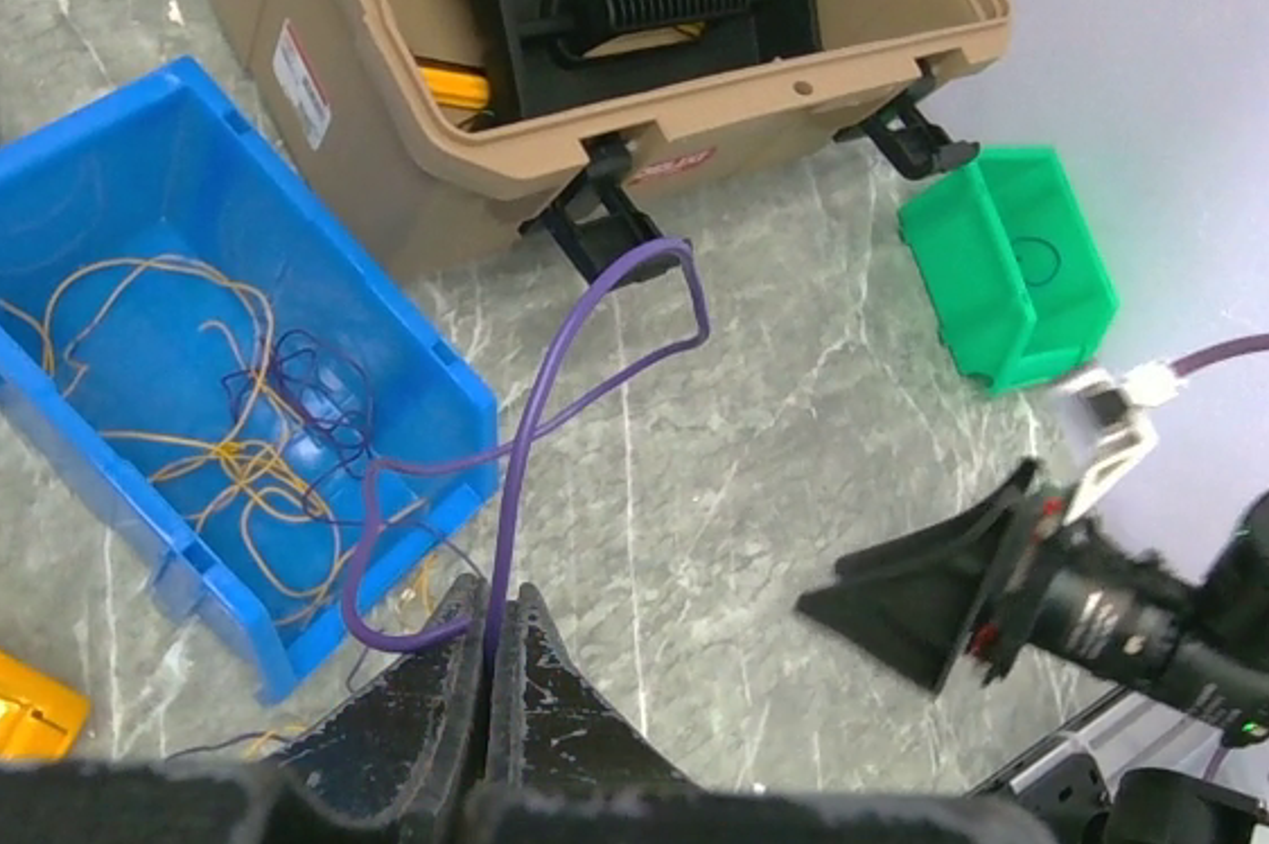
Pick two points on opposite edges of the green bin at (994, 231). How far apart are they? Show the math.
Physical span ≈ 13.9 cm
Edge pixels: (933, 300), (1089, 235)
Span in pixels = √((1089 - 933)² + (300 - 235)²) = 169 px
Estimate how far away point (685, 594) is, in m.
0.598
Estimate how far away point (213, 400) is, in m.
0.497
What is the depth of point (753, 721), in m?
0.595
